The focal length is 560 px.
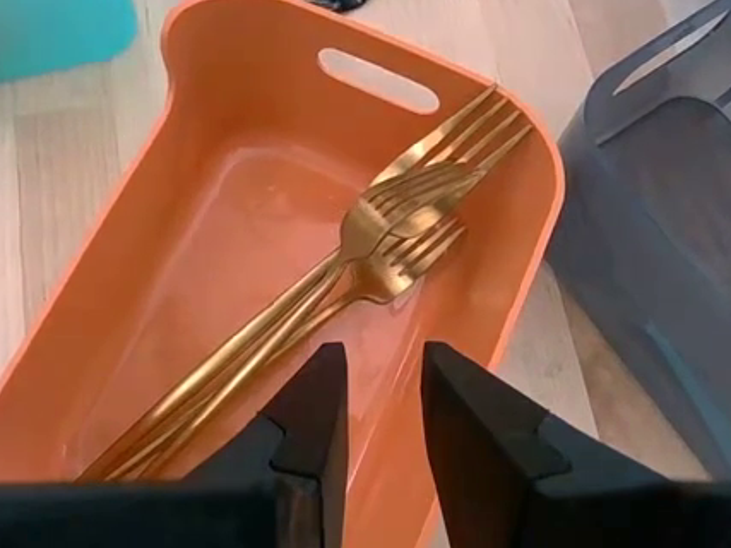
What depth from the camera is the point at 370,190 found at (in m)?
0.194

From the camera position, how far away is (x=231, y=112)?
0.236 metres

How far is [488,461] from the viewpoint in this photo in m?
0.074

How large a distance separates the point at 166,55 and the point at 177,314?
0.340 feet

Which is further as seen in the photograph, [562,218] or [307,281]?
[562,218]

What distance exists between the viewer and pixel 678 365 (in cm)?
21.9

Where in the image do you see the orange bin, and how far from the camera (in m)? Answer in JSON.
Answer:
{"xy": [209, 83], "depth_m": 0.214}

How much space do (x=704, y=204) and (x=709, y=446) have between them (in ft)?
0.372

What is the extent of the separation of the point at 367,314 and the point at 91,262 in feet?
0.367

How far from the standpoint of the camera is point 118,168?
24.9cm

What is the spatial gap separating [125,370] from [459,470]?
0.181m

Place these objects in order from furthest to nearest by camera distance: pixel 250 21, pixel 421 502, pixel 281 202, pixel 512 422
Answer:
1. pixel 281 202
2. pixel 250 21
3. pixel 421 502
4. pixel 512 422

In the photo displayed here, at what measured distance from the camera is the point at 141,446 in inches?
8.19

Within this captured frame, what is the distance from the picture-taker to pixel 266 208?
0.250 meters

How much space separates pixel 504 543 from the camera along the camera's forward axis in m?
0.071

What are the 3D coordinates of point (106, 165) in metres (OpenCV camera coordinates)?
(-0.119, -0.050, 0.249)

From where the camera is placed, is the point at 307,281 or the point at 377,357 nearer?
the point at 307,281

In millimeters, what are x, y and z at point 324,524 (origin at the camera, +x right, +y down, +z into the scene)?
(-5, 31, 68)
